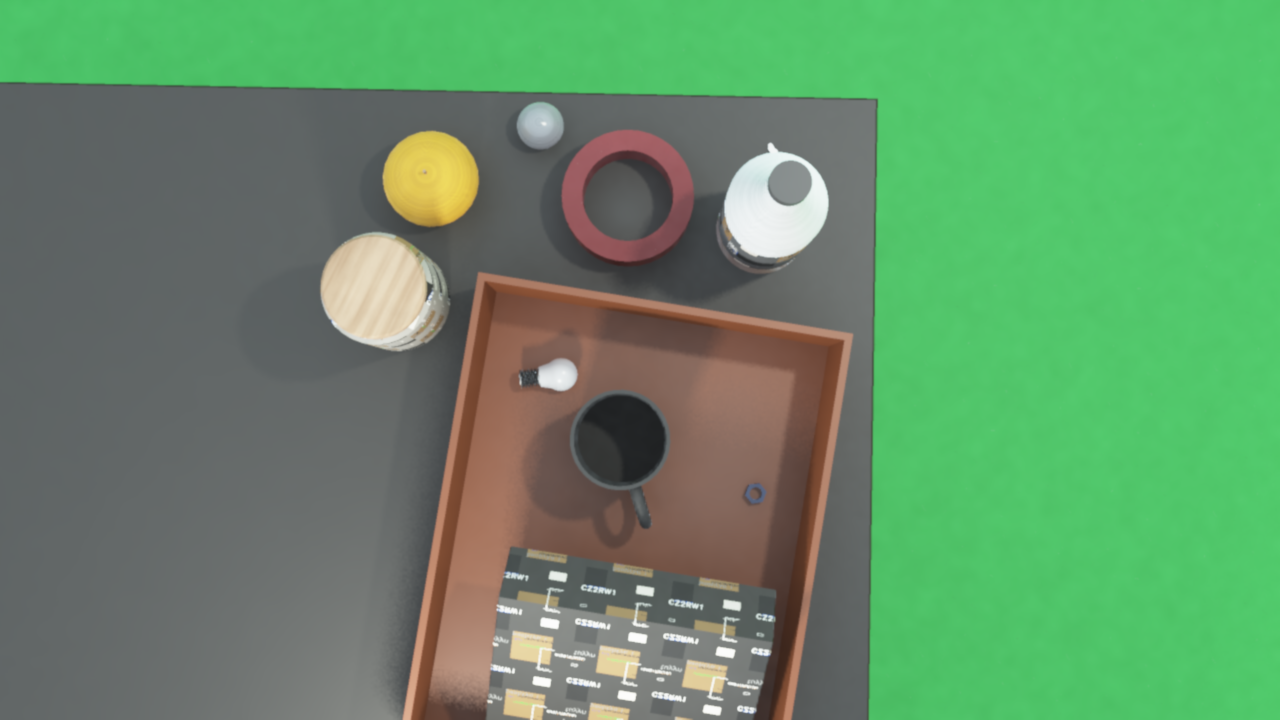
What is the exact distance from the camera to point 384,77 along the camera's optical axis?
7.053ft

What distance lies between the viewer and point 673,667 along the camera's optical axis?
1.367m

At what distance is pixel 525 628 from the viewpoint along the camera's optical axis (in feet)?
4.453

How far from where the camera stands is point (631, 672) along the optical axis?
137.6cm

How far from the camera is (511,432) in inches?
58.89

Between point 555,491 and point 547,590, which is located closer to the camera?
point 547,590

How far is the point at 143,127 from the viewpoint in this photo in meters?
1.508

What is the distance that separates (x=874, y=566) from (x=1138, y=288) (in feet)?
1.539

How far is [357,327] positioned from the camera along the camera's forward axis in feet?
4.423

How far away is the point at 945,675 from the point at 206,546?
0.997 m

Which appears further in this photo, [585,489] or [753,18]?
[753,18]

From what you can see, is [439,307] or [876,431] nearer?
[439,307]

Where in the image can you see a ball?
[540, 125]

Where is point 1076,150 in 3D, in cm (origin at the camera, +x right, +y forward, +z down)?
(53.5, 214.7, -25.7)

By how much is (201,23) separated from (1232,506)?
139.3 cm

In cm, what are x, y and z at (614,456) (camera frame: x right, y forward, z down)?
(-2.2, 149.1, 8.2)

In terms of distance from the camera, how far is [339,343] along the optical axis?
1.501 m

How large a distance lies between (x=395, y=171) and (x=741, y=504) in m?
0.404
